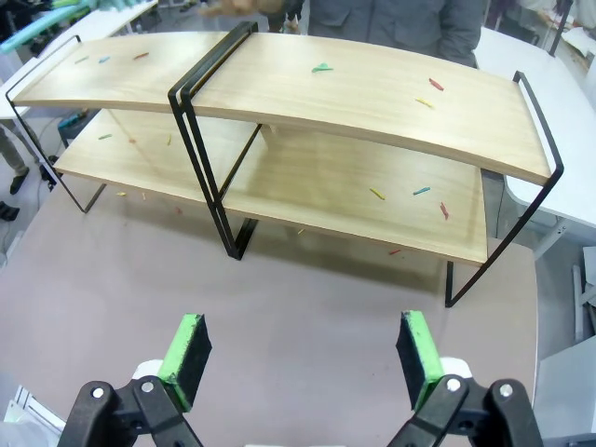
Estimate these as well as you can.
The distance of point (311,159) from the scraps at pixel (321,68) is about 184 mm.
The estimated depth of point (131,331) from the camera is 542 mm.
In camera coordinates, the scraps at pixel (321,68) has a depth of 366 mm.
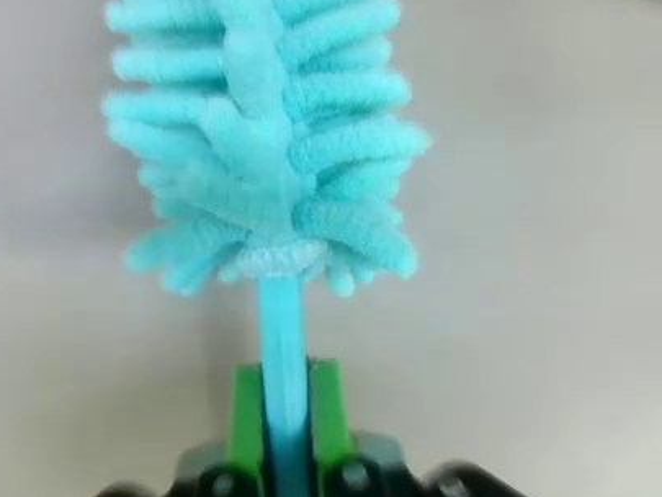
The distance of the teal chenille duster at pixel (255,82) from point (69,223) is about 116 mm.
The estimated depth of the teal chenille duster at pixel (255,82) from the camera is 108 mm.
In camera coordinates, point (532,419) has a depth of 246 mm.
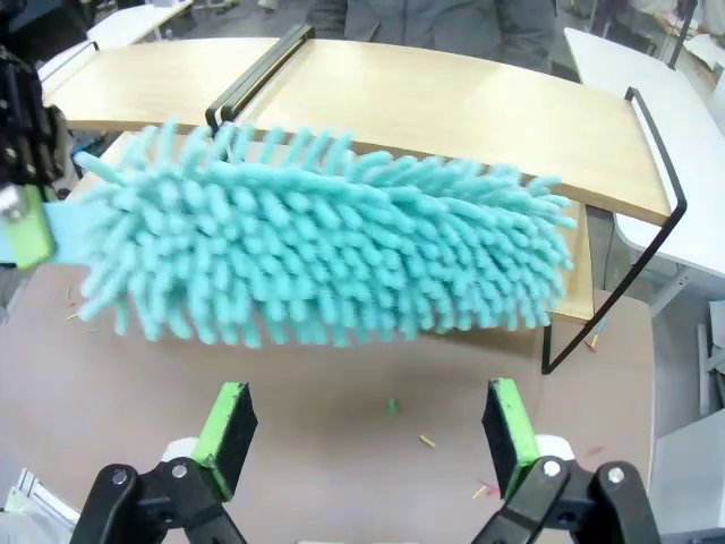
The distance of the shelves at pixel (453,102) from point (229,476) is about 351 mm.
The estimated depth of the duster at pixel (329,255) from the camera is 170 mm.
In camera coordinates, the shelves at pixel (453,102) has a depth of 347 mm.
